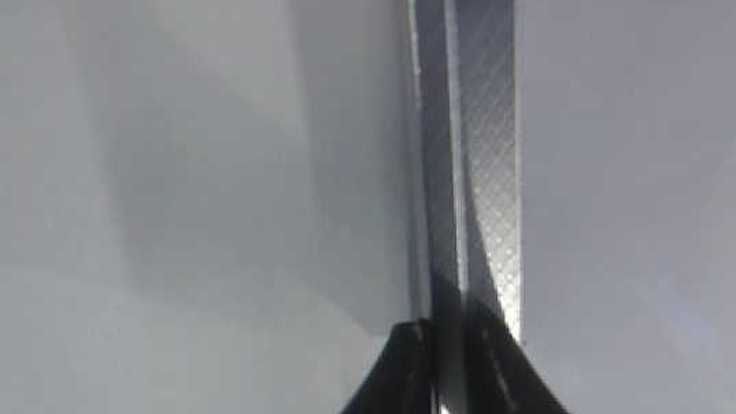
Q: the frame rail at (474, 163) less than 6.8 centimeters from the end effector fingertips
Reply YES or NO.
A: YES
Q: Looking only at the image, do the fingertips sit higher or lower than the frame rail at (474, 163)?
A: lower
